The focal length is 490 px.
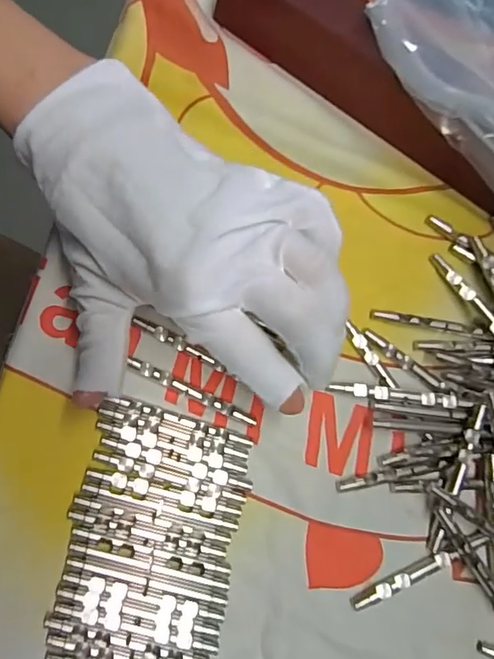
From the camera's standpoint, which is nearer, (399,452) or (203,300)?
(203,300)

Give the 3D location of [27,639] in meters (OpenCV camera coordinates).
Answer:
(-0.089, 0.124, 0.192)

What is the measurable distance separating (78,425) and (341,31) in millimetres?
218

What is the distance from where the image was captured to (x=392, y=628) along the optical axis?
227mm

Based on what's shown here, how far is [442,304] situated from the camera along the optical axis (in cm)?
25.8

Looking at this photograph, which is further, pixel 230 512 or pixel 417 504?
pixel 417 504

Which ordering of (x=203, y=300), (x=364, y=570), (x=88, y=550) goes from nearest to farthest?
1. (x=203, y=300)
2. (x=88, y=550)
3. (x=364, y=570)

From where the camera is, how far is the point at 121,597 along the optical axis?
0.660ft

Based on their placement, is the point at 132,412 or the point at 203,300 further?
the point at 132,412

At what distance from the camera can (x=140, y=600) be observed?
20.3 cm

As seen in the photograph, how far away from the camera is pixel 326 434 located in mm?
237

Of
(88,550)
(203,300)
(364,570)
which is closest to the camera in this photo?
(203,300)

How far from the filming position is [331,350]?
0.196 metres

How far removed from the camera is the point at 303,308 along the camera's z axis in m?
0.184

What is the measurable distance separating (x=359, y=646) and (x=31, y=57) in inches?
11.02

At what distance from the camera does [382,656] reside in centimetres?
22.3

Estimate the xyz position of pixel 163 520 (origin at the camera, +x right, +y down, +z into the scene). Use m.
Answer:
(-0.037, 0.080, 0.210)

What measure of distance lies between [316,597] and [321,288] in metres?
0.135

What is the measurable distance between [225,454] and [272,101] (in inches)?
6.87

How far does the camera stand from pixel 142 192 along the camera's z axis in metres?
0.179

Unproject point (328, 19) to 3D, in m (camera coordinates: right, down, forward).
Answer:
(0.036, -0.144, 0.232)

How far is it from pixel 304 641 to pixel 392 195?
0.209 m

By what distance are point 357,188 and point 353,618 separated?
0.198 meters
